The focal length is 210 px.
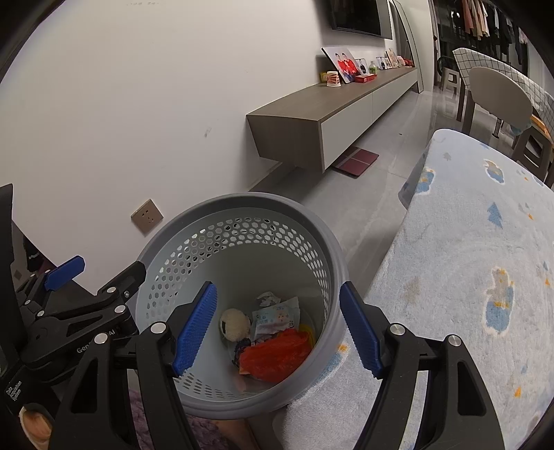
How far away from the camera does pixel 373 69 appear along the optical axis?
98.8cm

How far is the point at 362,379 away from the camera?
0.135 meters

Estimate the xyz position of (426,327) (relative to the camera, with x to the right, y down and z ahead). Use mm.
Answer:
(135, 83, 146)

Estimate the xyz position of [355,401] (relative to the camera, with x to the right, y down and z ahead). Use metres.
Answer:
(0.062, 0.132, 0.125)

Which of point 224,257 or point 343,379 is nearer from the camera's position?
point 343,379

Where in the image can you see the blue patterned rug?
(467, 260)

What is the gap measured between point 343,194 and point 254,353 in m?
0.763

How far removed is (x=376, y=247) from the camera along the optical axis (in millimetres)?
710

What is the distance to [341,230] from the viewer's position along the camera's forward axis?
0.789 m

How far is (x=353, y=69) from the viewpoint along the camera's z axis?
2.973ft

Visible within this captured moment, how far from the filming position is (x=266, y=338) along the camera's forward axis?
0.379 m

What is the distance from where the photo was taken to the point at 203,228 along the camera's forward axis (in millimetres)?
303

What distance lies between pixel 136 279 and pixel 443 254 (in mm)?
298

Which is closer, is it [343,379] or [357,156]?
[343,379]

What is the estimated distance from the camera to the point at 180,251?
296 millimetres

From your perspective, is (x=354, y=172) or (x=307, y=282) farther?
(x=354, y=172)

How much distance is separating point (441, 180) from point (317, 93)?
2.499 feet

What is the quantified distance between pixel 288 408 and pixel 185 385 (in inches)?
4.53
